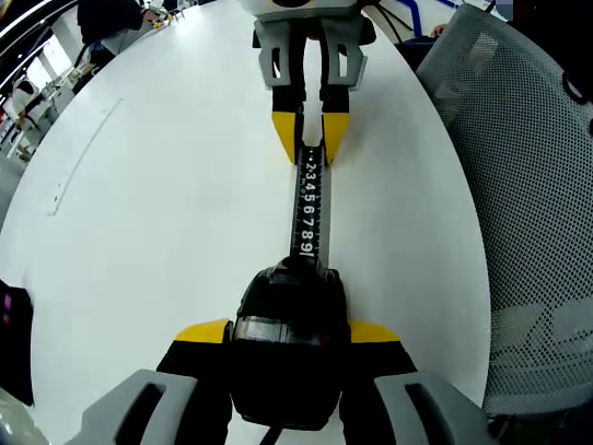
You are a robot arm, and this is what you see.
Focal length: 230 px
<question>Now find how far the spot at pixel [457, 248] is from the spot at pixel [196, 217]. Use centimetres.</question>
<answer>23.1 centimetres.</answer>
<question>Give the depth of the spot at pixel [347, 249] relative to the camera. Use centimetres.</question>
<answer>17.2 centimetres.</answer>
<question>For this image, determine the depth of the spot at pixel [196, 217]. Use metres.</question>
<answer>0.196 metres.</answer>
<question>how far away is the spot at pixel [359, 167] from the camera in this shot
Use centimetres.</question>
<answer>20.2 centimetres.</answer>
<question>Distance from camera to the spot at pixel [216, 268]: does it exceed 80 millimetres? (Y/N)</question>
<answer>Y.</answer>
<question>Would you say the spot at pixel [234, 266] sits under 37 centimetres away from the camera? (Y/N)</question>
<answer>Y.</answer>
